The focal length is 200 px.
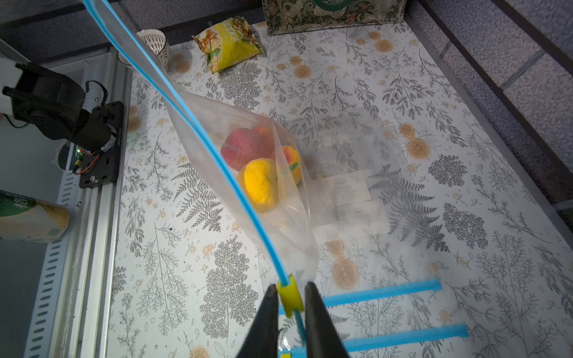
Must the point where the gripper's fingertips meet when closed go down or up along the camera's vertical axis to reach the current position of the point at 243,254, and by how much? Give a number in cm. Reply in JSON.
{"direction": "down", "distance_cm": 6.5}

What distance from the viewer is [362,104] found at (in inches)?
16.82

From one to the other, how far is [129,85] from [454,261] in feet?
2.500

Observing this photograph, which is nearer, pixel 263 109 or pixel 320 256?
pixel 320 256

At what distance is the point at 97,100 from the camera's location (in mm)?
486

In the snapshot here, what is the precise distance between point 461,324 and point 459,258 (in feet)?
0.276

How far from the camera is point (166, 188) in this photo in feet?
1.280

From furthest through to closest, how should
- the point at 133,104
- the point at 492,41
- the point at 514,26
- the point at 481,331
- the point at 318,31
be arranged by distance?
the point at 318,31, the point at 133,104, the point at 492,41, the point at 514,26, the point at 481,331

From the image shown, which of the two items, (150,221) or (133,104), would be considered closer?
(150,221)

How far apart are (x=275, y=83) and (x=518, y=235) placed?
511mm

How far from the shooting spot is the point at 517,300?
11.12 inches

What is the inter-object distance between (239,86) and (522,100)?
54.5 cm

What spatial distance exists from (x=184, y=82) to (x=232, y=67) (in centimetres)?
12.4

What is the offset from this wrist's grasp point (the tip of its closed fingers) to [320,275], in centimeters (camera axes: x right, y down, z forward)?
(4.8, 8.8, 21.8)

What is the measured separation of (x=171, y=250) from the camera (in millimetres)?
346

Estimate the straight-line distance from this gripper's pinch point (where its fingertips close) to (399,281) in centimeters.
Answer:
28.0

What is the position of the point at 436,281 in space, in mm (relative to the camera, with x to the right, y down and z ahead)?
(220, 140, 299)

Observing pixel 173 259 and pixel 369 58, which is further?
pixel 369 58

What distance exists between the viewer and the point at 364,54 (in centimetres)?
48.0

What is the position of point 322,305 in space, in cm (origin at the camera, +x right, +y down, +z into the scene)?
(1.3, 4.6, 7.9)

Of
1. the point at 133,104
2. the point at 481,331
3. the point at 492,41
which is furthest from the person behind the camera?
the point at 133,104

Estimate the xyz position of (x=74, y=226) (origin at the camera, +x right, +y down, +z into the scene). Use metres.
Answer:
(-0.404, 0.081, 0.376)

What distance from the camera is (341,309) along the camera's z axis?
11.61 inches

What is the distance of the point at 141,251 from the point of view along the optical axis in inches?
13.77

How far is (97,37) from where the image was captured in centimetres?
54.4

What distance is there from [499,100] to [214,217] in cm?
57.7

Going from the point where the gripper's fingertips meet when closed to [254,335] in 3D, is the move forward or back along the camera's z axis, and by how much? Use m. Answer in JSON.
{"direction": "back", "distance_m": 0.030}
